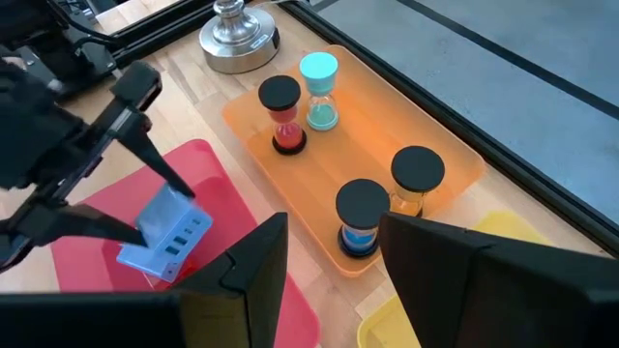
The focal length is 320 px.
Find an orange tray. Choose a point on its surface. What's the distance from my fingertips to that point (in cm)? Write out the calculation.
Where the fingertips would meet: at (339, 226), depth ~ 10.9 cm
Orange tray: at (383, 125), depth ~ 43.3 cm
Forward = object depth - fingertip depth = 43.3 - 10.9 = 32.4 cm
Right of the fingertips ~ 9.3 cm
Down from the fingertips ~ -8.5 cm
Straight-line distance = sqrt(forward**2 + right**2 + down**2) = sqrt(32.4**2 + 9.3**2 + (-8.5)**2) = 34.8 cm
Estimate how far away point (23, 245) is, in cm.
21.8
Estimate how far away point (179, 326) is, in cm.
3.6
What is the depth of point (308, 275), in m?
0.34
